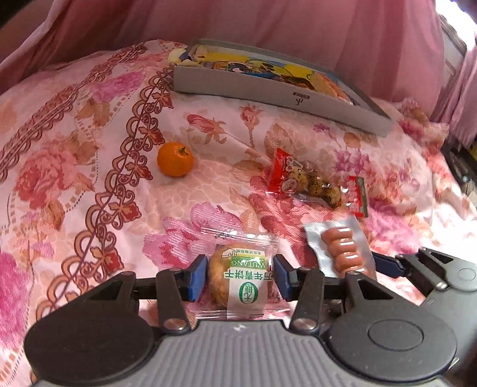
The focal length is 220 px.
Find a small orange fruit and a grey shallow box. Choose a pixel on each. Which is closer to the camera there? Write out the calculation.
Small orange fruit: at (174, 156), depth ≈ 21.0 cm
Grey shallow box: at (365, 116), depth ≈ 28.7 cm
Comparison: 21.0 < 28.7
Closer to the camera: small orange fruit
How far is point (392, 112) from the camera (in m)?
0.415
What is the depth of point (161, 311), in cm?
6.6
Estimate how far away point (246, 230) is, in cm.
20.6
